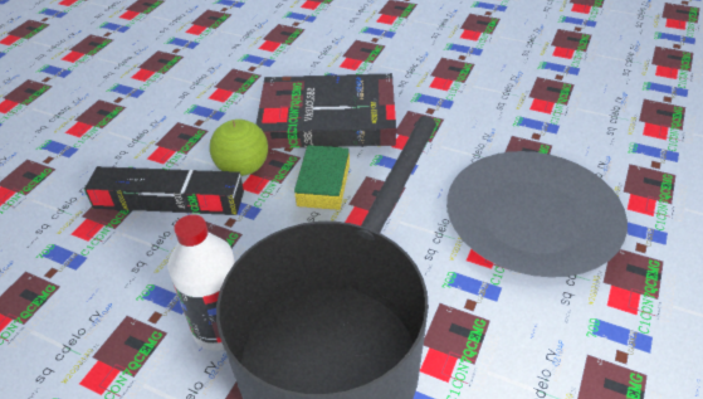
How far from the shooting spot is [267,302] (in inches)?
27.76

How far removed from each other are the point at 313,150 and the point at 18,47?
682 millimetres

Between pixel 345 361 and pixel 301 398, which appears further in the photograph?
pixel 345 361

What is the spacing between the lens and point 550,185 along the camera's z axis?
84.8 centimetres

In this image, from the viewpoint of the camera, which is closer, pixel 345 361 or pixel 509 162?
pixel 345 361

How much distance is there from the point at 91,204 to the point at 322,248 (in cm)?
36.1

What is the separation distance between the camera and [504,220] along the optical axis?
80.6cm

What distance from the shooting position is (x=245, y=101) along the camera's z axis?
1012 millimetres

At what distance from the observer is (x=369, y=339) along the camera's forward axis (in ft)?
2.26

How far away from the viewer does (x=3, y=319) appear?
724mm

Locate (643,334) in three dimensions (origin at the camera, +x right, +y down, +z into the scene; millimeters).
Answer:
(314, 145, 690)

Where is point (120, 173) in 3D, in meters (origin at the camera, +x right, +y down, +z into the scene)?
(-0.315, -0.036, 0.840)

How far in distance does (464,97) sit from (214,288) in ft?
1.82

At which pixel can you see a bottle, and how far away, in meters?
(199, 277), 0.603 meters

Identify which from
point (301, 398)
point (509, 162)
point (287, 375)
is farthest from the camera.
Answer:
point (509, 162)

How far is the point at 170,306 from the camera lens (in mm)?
731

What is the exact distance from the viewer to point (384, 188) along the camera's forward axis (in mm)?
683

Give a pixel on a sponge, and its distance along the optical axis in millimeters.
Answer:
(322,178), 831 millimeters

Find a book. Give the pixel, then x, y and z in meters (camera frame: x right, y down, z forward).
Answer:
[328, 111], at (-0.034, -0.132, 0.934)

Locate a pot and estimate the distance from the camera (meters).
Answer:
(328, 324), 0.703 meters

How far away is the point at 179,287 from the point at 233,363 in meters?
0.11
